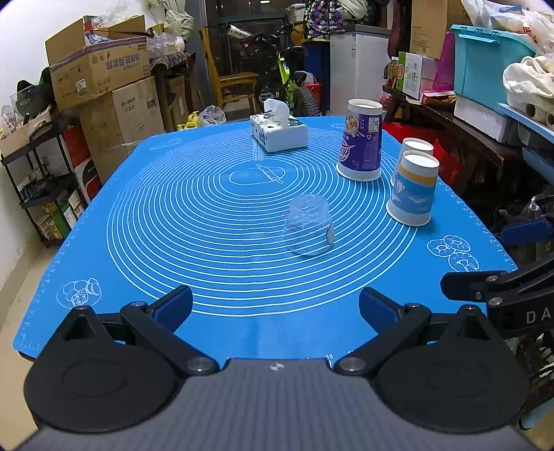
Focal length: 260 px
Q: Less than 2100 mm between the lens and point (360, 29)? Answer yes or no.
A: yes
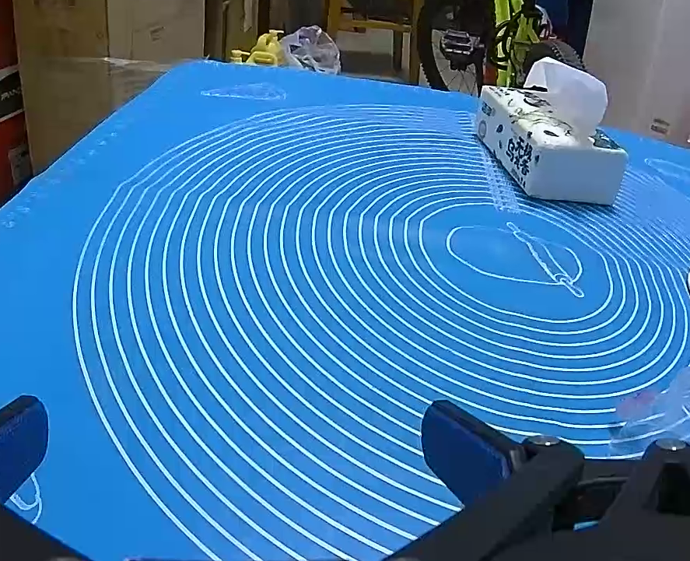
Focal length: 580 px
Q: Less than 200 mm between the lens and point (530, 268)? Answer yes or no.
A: no
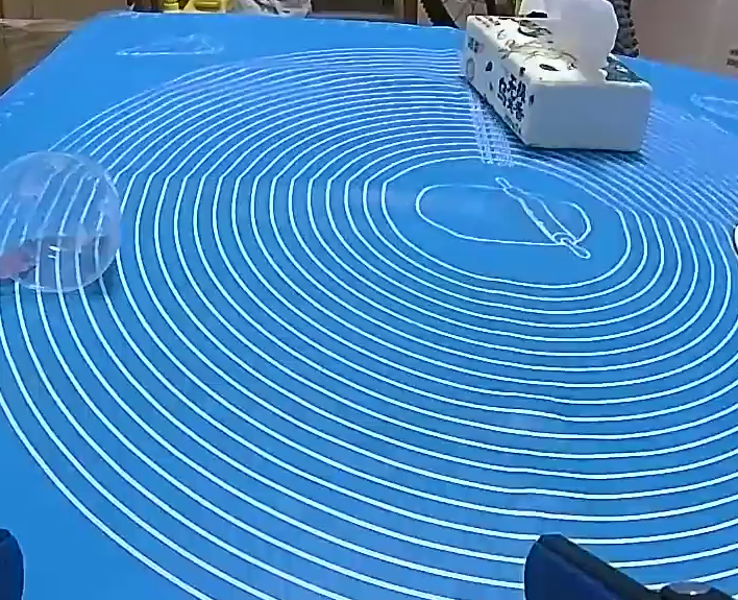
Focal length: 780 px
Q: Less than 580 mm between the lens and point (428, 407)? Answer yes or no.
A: yes
